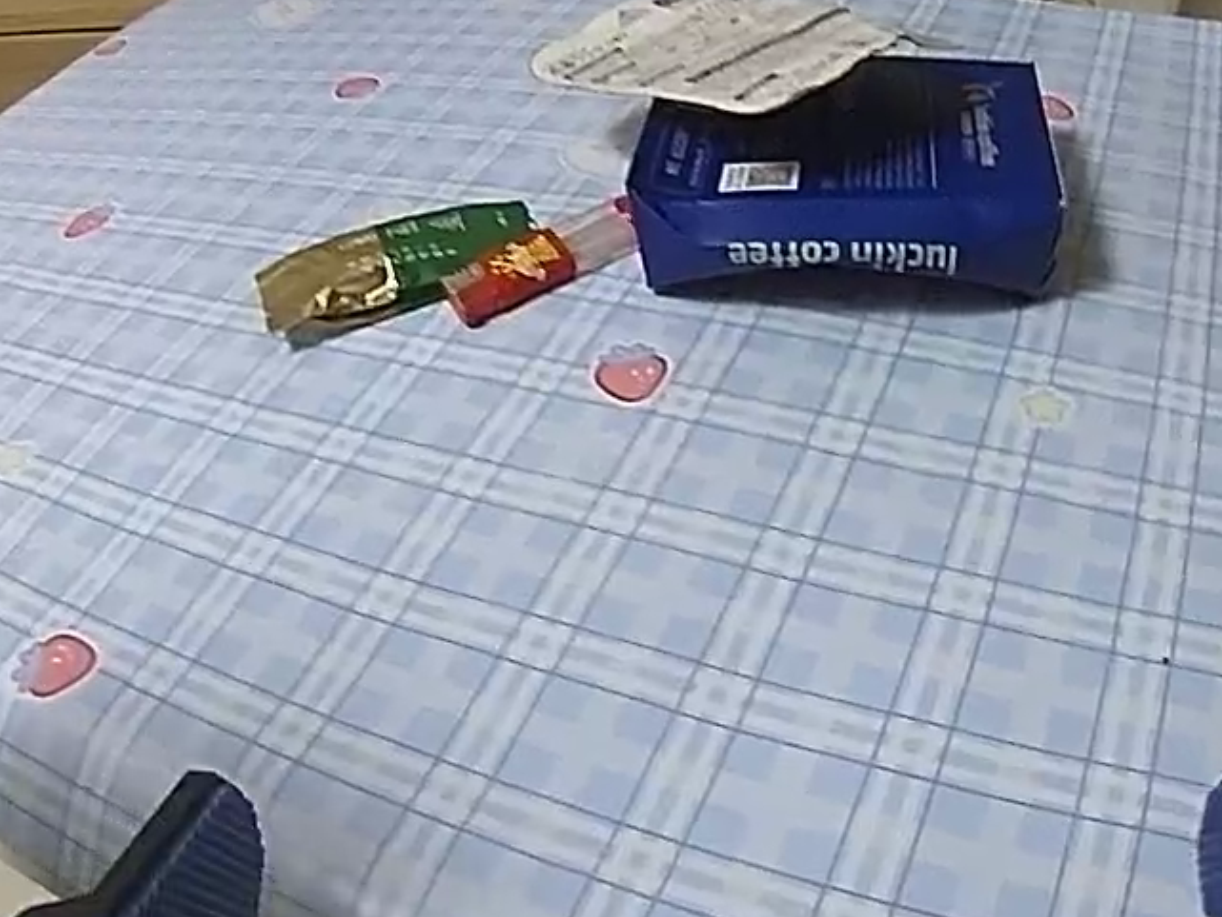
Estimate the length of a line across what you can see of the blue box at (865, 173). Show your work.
True span ≈ 15.1 cm
Endpoints: (630, 171), (1061, 176)
Span in the image = √((1061 − 630)² + (176 − 171)²) = 431 px
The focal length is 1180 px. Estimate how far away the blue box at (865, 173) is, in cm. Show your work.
Depth = focal length × true span / span in the image = 1180 × 15.1 / 431 = 41.3 cm
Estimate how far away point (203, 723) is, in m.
0.296
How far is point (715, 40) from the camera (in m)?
0.447
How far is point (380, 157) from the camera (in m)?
0.523
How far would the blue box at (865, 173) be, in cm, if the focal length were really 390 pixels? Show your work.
Depth = focal length × true span / span in the image = 390 × 15.1 / 431 = 13.7 cm
